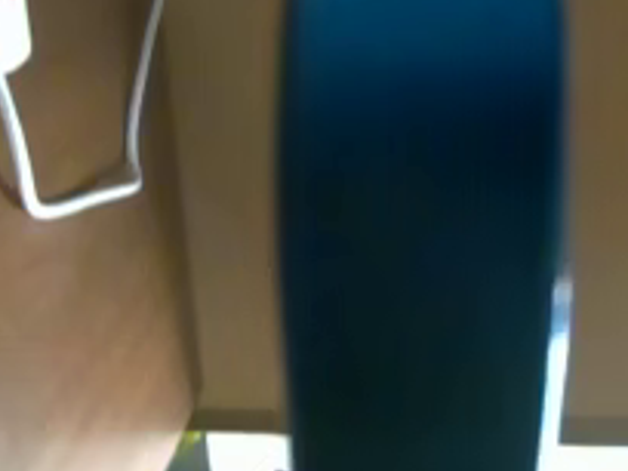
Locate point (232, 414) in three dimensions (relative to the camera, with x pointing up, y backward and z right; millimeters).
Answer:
(-179, -1038, -78)

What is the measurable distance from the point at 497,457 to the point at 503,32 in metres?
0.024

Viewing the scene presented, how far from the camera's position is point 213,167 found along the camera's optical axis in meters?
0.953

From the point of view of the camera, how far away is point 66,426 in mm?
682

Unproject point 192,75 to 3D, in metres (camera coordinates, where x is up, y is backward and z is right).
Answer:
(0.147, -0.928, -0.107)

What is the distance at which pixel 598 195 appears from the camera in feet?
2.873

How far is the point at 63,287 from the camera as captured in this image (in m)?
0.680

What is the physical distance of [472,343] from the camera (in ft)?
0.180

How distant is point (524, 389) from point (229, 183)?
90.5cm

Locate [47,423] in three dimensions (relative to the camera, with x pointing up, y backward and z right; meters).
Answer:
(-0.115, -0.648, -0.161)

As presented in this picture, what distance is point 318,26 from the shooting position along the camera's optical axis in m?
0.054

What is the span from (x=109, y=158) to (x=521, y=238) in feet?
2.413

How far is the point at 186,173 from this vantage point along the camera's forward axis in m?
0.960

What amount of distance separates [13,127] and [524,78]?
1.785ft

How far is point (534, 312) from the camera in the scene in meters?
0.054

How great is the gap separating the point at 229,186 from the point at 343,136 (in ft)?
2.975

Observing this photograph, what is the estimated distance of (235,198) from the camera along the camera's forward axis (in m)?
0.958
